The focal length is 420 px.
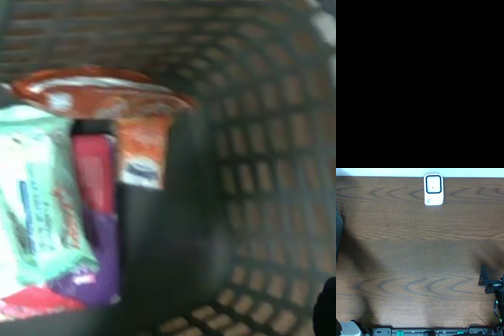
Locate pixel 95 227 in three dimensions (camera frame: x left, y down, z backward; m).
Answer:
(0.056, 0.045, -0.323)

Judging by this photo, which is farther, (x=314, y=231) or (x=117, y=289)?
(x=314, y=231)

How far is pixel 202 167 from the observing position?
432 mm

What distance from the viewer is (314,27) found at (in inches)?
12.04

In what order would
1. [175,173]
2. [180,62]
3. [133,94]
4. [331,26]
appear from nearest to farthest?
[331,26], [133,94], [180,62], [175,173]

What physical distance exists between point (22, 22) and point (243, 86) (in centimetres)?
21.8

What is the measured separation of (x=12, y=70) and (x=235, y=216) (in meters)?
0.25

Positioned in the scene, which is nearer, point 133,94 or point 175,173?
point 133,94

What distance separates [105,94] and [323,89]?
0.17 m

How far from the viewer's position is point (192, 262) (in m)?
0.42

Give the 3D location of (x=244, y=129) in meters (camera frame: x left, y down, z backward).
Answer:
(-0.068, -0.036, -0.399)

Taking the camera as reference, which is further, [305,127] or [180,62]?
[180,62]

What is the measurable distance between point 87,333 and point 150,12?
272mm

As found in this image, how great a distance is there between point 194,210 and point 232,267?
0.218 ft

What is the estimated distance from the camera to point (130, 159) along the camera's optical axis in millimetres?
364

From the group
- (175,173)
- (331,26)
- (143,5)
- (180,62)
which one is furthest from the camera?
(175,173)

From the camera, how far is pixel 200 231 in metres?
0.43

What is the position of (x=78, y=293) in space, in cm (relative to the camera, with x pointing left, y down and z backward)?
(6.8, 9.4, -31.5)

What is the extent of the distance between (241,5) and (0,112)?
18.7 centimetres

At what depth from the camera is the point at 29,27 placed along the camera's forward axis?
9.18 inches

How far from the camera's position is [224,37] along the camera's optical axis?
34.2cm

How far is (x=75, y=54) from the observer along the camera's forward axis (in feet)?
0.97

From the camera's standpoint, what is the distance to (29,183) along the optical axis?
0.936 feet
